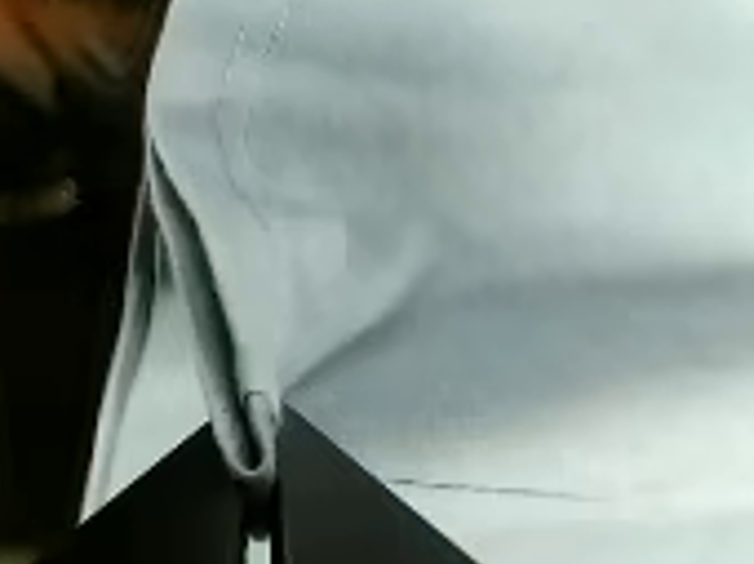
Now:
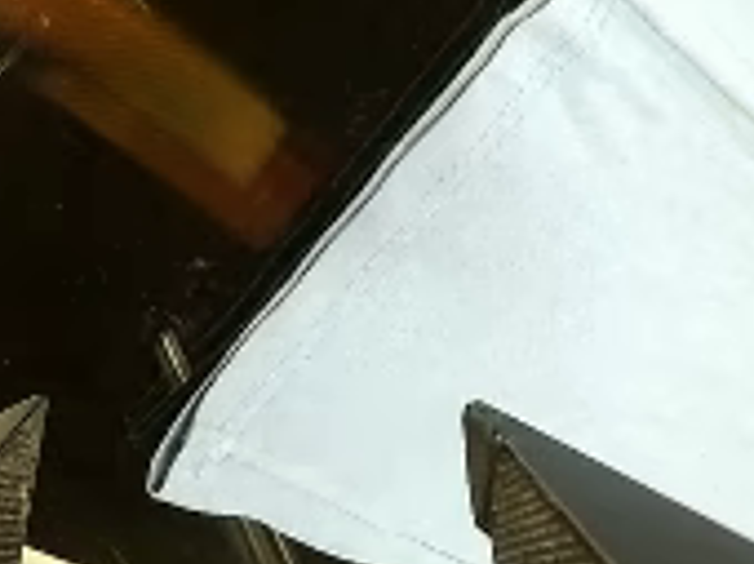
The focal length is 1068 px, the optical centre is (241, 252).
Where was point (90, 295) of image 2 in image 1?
out of view
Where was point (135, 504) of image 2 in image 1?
out of view
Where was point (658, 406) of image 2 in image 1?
out of view
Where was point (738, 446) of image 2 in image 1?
out of view
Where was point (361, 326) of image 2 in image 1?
out of view
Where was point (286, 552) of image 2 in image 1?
out of view
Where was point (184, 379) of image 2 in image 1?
out of view
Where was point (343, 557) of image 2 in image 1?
out of view
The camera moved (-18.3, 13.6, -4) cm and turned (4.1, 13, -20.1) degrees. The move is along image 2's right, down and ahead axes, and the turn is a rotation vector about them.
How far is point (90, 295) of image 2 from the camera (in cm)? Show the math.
Match in image 1: out of view, so can't triangulate
Estimated depth ≈ 28.5 cm
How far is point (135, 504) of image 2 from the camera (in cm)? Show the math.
Match in image 1: out of view, so can't triangulate
Estimated depth ≈ 32.1 cm
